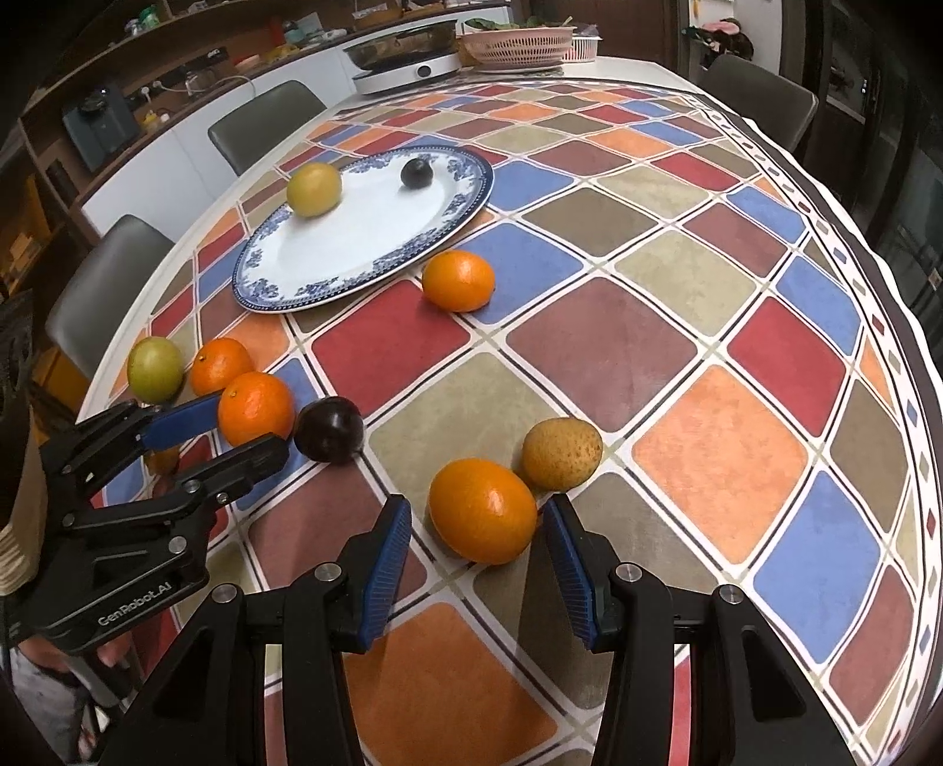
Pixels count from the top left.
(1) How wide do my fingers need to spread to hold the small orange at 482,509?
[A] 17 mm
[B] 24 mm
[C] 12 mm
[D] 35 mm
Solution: D
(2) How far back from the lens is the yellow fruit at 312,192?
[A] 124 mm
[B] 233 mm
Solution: B
